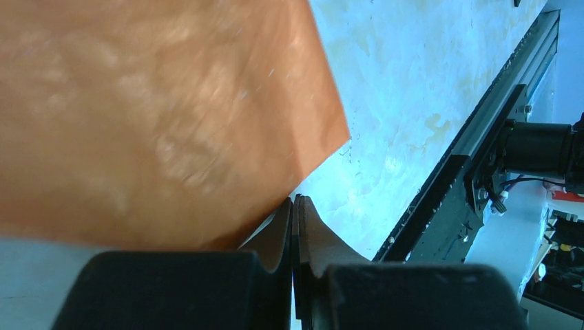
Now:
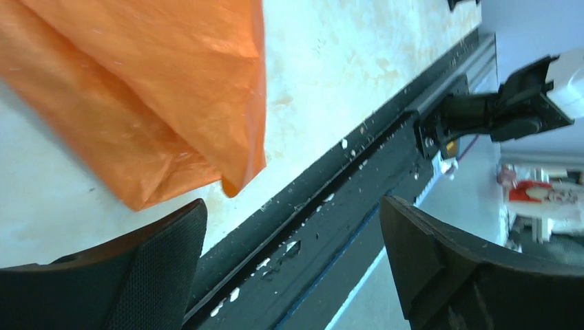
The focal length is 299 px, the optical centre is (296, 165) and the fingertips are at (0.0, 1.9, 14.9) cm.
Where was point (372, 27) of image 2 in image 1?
[422, 78]
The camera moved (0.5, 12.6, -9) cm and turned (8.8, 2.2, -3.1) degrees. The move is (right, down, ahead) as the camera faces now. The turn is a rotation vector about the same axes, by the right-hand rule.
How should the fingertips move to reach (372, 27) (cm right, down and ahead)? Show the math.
Match in image 1: (422, 78)
Lens distortion: small
Without the rotation = (422, 78) rotated by (-8.8, -2.2, 3.1) degrees = (408, 133)
Disparity in y = 133 − 27 = 106 px
Pixels from centre = 133 − 165 = -32 px
Depth = (focal length × move down − pixels from centre × move ahead) / disparity = (299 × 12.6 − (-32) × (-9)) / 106 = (3767.4 − 288) / 106 = 3479.4 / 106 = 32.8 cm
Right of the camera ≈ 8.4 cm
Down from the camera ≈ -15.3 cm
From the fingertips = (right, down, depth) − fingertips = (8.4, -15.3, 32.8) − (0.0, 1.9, 14.9) = (8.4, -17.2, 17.9) cm
Between the fingers? no
